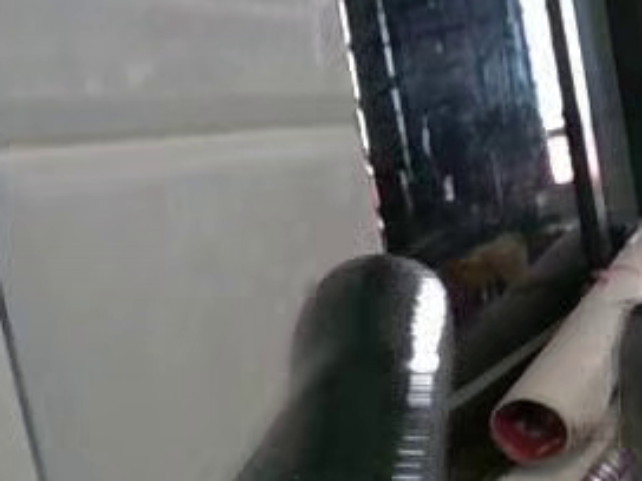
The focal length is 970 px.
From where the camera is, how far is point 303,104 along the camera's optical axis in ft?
1.01

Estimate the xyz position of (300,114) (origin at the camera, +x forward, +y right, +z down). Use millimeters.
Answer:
(306, -6, -39)

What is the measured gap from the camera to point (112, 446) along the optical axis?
0.23 meters

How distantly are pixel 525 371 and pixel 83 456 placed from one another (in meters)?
0.41

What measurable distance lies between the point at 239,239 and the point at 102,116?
5.4cm

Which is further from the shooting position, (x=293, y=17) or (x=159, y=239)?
(x=293, y=17)

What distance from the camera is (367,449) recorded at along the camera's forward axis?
6.8 centimetres

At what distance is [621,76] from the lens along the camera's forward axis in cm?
90.8

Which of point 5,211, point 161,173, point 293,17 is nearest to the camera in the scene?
point 5,211

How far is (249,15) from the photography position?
0.29m

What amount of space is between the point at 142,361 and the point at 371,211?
117mm

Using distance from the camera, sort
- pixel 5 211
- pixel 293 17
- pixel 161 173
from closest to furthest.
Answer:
pixel 5 211 → pixel 161 173 → pixel 293 17

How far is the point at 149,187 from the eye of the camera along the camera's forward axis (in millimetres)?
249

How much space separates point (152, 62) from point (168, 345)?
72 mm

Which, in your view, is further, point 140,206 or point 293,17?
point 293,17

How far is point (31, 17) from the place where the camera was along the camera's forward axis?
0.23m

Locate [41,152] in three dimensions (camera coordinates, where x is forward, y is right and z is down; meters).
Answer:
(0.224, -0.061, -0.019)

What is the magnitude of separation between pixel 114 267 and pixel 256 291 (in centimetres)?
5.1

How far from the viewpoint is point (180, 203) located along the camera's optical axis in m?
0.26

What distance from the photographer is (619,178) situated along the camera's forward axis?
2.754 feet

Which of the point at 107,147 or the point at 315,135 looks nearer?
the point at 107,147

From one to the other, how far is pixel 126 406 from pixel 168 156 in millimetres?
65

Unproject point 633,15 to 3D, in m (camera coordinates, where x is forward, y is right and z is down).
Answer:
(0.907, 0.304, -0.221)
